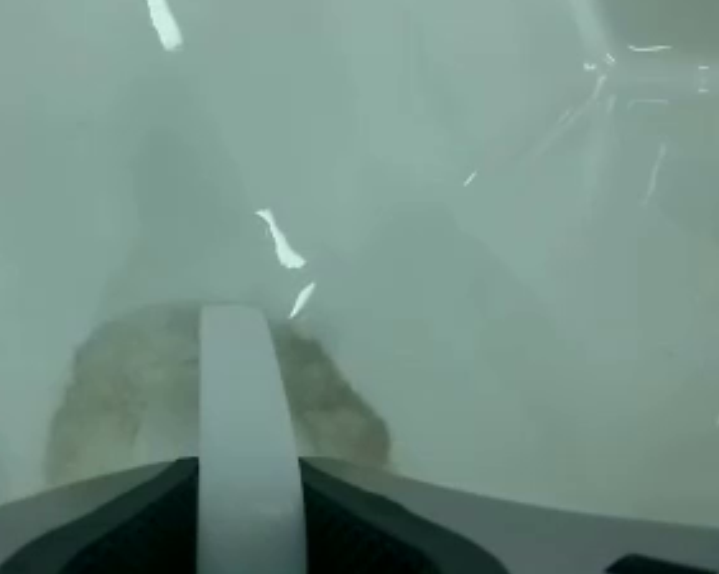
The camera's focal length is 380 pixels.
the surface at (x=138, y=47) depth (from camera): 15.5 cm
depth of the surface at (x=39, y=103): 12.6 cm
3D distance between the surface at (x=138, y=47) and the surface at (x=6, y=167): 9.3 cm
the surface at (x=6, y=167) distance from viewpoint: 12.1 cm
